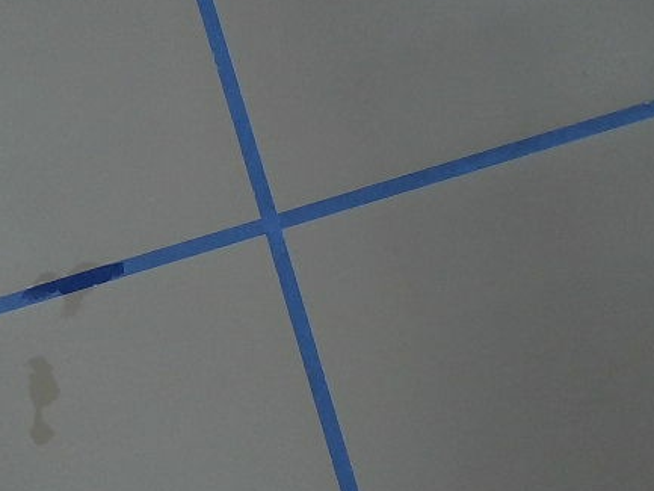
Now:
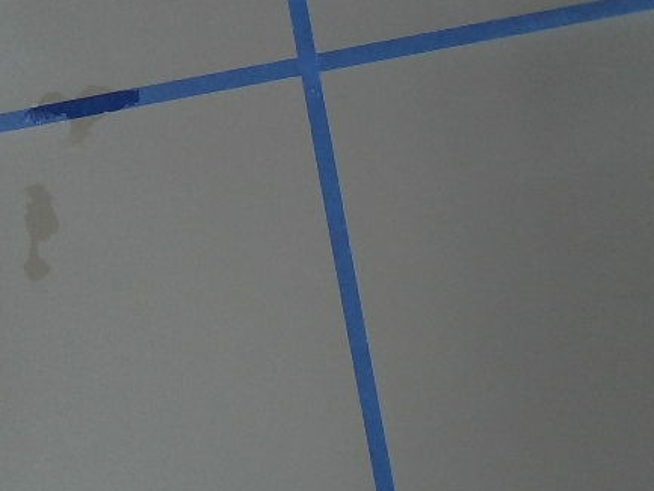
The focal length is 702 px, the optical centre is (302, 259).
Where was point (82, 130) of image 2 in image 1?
[74, 304]
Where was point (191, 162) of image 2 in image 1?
[174, 322]
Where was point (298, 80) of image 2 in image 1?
[263, 239]
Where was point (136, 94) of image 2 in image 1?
[121, 266]
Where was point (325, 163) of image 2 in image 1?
[295, 310]
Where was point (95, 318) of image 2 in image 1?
[99, 475]
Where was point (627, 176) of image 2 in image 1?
[572, 292]
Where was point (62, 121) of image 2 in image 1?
[56, 297]
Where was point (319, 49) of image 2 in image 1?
[279, 209]
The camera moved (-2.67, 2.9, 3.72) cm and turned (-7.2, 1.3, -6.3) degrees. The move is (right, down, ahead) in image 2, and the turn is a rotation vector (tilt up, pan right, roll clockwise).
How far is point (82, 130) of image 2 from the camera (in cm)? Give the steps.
Same point in image 1: (74, 304)
Lens distortion: small
Without the rotation = (74, 304) rotated by (7.2, -1.3, 6.3) degrees = (57, 189)
Disparity in y = 189 − 130 = 59 px
Pixels from centre = 189 − 259 = -70 px
Depth = (focal length × move down − pixels from centre × move ahead) ÷ disparity = (702 × 2.9 − (-70) × 3.72) ÷ 59 = (2035.8 − (-260.4)) ÷ 59 = 2296.2 ÷ 59 = 38.9 cm
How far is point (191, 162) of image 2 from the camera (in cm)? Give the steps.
Same point in image 1: (174, 322)
Lens distortion: small
Without the rotation = (174, 322) rotated by (7.2, -1.3, 6.3) degrees = (156, 219)
Disparity in y = 219 − 162 = 57 px
Pixels from centre = 219 − 259 = -40 px
Depth = (focal length × move down − pixels from centre × move ahead) ÷ disparity = (702 × 2.9 − (-40) × 3.72) ÷ 57 = (2035.8 − (-148.8)) ÷ 57 = 2184.6 ÷ 57 = 38.3 cm
